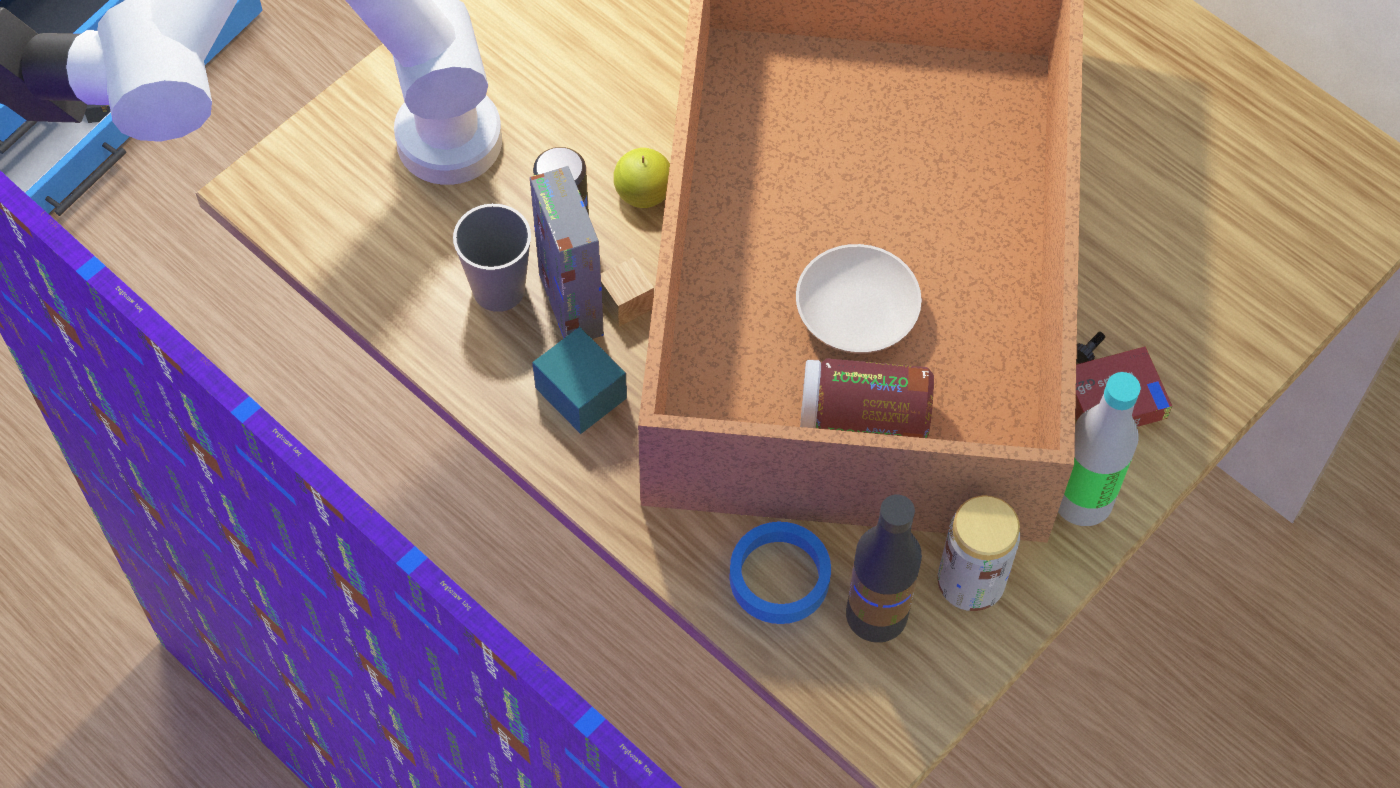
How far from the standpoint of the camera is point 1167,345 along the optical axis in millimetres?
2355

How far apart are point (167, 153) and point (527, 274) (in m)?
1.24

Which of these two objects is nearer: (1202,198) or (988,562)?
(988,562)

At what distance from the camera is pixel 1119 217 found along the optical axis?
2429mm

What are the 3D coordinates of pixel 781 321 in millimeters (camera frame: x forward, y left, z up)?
(2361, -84, 74)

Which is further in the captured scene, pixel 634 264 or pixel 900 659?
pixel 634 264

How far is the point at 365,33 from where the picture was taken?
3551 millimetres

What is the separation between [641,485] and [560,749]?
0.48 m

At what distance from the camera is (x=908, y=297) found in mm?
2355

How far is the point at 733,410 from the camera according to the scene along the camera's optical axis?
231.1 cm

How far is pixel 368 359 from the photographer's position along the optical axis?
3.28m

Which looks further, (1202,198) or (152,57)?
(1202,198)

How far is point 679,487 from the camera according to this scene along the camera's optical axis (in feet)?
7.28

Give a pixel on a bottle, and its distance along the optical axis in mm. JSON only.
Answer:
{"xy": [1102, 453], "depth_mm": 2129}

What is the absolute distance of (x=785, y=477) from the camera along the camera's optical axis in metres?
2.18

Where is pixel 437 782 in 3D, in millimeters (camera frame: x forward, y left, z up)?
(2271, 259, -384)

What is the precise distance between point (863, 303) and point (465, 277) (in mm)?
413

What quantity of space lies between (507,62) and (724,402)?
48.3 centimetres
